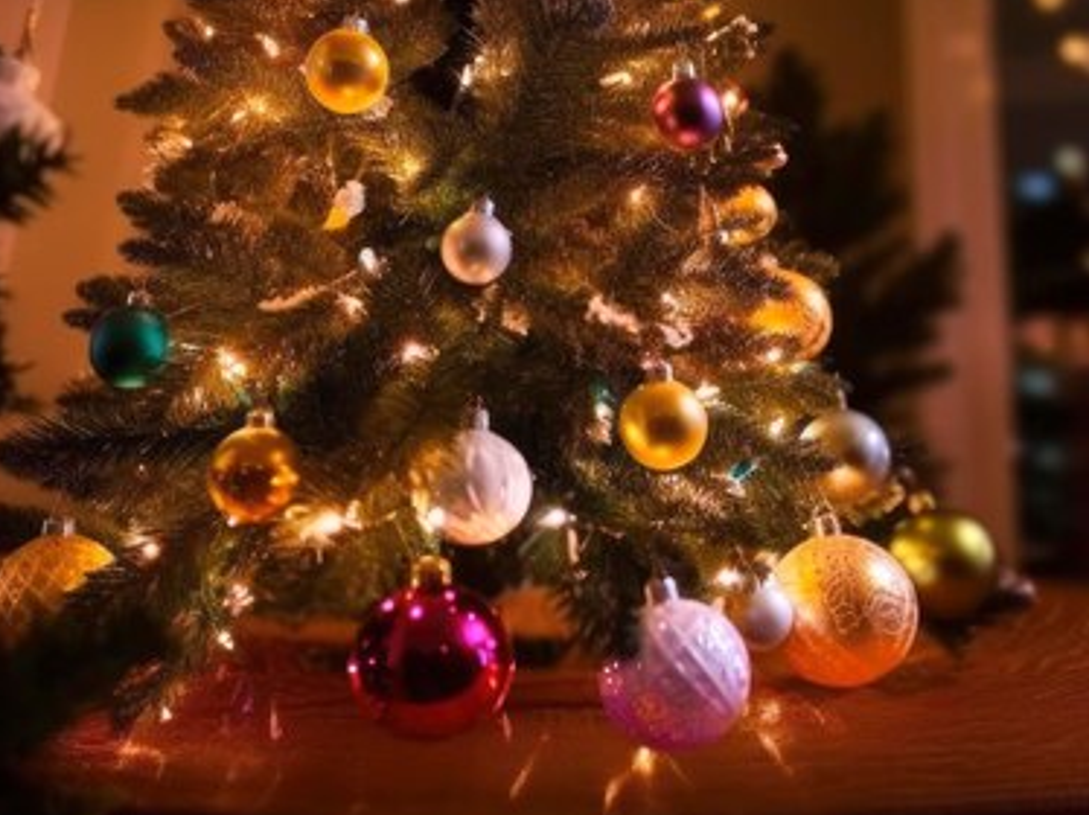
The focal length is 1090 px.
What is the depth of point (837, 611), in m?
0.768
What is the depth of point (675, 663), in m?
0.639
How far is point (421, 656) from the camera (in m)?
0.665
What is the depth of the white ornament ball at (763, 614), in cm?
75.2
